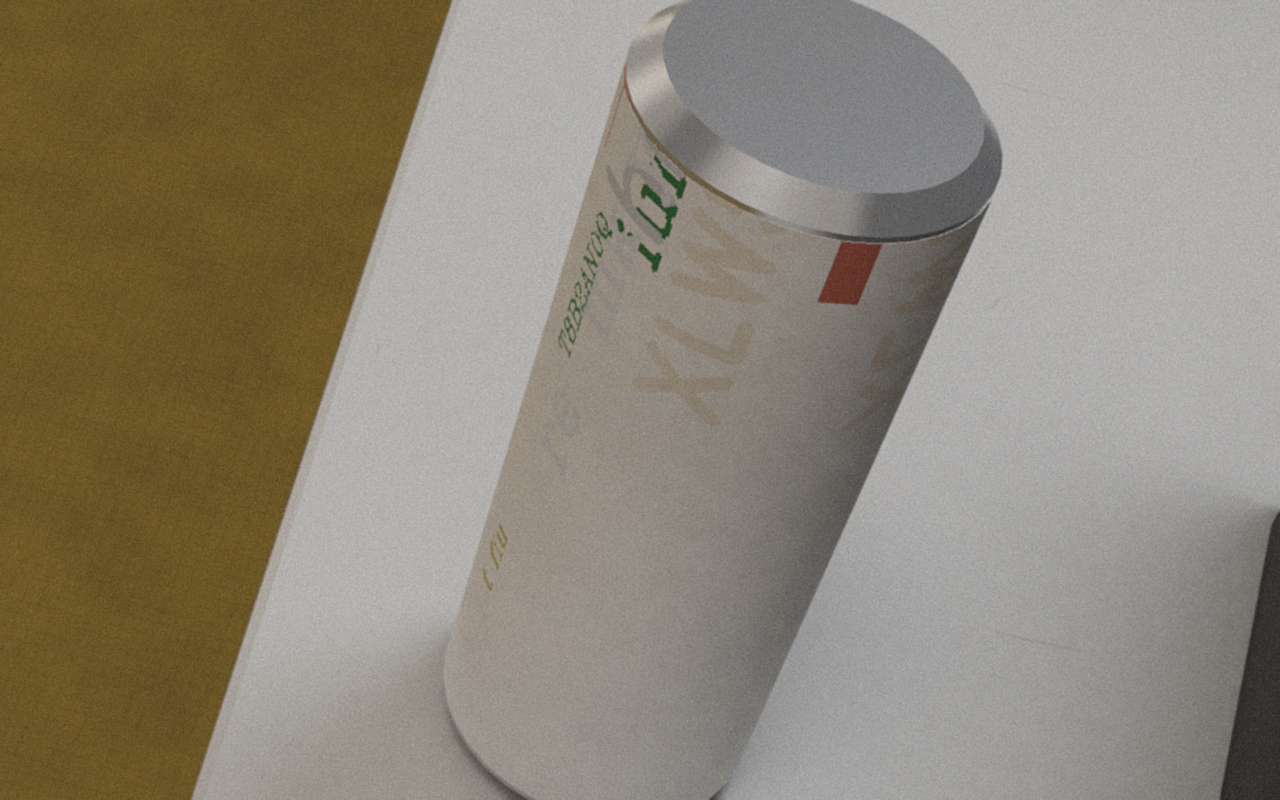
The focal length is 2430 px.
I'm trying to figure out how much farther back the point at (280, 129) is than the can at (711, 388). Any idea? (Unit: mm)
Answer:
1536 mm
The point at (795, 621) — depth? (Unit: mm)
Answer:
374 mm
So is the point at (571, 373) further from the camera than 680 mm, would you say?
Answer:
no
